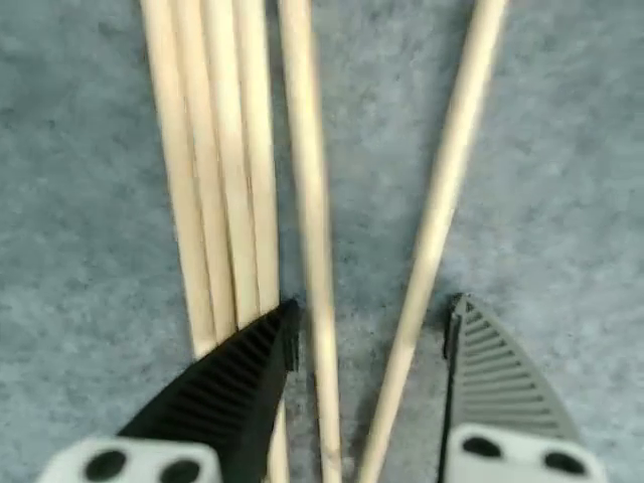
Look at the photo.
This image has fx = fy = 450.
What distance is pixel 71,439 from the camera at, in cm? About 13.9 cm from the camera.
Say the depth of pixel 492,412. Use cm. Close to 8.1 cm.
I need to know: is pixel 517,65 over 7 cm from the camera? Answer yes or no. yes
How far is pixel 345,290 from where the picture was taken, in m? Its depth is about 0.116 m.
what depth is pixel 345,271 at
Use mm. It's about 113 mm away.
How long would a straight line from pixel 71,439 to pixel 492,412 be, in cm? About 12.5 cm.
